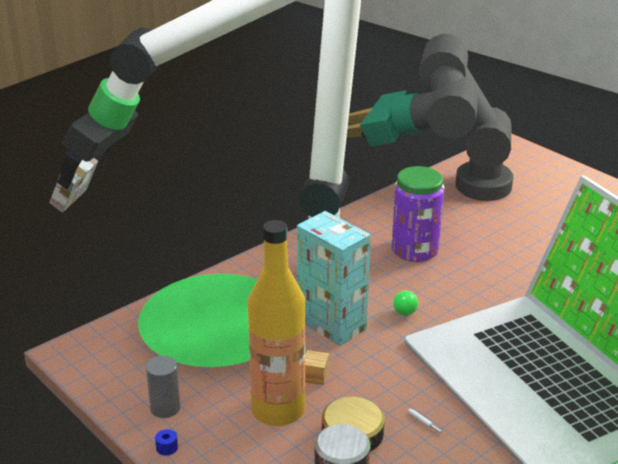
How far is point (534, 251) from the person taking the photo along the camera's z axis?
175.6 centimetres

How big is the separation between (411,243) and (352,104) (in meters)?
2.667

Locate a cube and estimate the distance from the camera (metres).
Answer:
(316, 367), 1.438 metres

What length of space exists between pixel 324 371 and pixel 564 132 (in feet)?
9.526

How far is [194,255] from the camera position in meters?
3.300

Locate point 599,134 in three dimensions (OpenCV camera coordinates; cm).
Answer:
(118.9, -39.9, 407.5)

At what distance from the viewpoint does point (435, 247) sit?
1.719 meters

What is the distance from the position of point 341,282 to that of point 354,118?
54.1 centimetres

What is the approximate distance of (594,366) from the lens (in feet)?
4.826

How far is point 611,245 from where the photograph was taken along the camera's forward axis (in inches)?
58.58

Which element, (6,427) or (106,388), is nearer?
(106,388)

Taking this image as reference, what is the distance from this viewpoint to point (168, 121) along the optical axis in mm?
4163

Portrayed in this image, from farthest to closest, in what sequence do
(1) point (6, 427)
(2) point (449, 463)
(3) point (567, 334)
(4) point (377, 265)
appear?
(1) point (6, 427) → (4) point (377, 265) → (3) point (567, 334) → (2) point (449, 463)

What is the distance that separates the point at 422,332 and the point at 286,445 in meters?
0.310

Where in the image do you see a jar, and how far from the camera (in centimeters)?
[417, 213], 166.8 centimeters

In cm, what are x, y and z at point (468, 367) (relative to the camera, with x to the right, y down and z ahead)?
(23.5, 20.0, 146.8)

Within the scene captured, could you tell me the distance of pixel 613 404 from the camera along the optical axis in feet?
4.597

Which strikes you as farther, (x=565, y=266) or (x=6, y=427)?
(x=6, y=427)

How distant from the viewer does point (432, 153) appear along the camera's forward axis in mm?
3925
